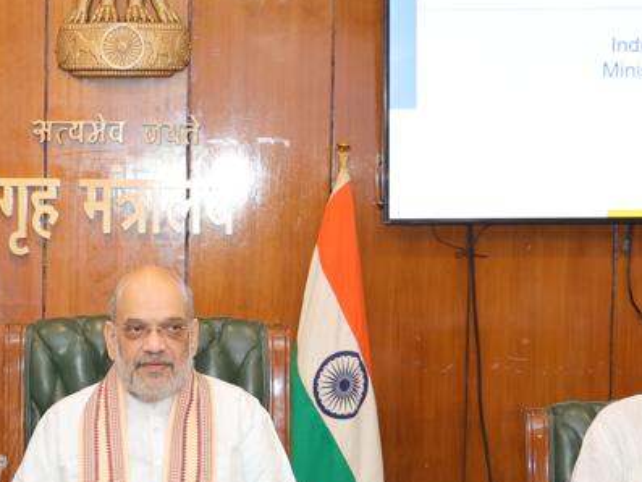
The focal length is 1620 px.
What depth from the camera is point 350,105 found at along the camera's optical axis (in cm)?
483

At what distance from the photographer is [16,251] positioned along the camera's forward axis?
476 cm

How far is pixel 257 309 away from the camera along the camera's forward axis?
15.9 ft

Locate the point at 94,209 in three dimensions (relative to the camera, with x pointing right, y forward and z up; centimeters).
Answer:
(-67, 478, 9)

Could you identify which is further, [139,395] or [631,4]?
[631,4]

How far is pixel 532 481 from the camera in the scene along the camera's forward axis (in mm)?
3420

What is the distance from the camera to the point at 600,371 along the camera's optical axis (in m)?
4.85

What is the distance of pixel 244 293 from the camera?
15.8 ft

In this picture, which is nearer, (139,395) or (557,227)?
(139,395)

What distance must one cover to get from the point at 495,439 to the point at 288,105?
3.80 ft

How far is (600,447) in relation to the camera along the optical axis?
3.31 m

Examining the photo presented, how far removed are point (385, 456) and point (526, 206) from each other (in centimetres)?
86

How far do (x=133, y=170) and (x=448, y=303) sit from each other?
101 cm

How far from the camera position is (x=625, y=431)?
3.33 meters

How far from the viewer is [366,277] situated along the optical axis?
15.8ft

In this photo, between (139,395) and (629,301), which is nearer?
(139,395)

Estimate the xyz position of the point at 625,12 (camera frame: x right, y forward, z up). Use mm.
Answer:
(823, 4605, 621)

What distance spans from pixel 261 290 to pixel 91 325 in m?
1.19

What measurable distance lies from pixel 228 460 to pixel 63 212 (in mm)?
1619

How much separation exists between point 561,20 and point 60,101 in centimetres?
145

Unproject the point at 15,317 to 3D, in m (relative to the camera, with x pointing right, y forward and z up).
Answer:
(-0.91, 4.78, -0.23)
